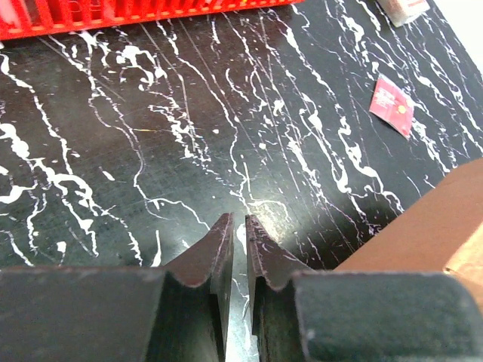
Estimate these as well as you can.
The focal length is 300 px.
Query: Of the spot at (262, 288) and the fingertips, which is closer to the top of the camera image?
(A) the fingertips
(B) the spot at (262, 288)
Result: (A)
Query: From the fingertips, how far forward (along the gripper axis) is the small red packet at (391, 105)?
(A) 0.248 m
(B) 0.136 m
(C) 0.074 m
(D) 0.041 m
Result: (A)
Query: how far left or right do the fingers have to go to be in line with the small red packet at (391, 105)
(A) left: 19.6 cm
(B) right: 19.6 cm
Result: (B)
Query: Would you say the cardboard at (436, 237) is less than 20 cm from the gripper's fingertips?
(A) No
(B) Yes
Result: (B)
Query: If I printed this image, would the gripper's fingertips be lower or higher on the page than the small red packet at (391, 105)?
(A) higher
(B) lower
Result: (B)
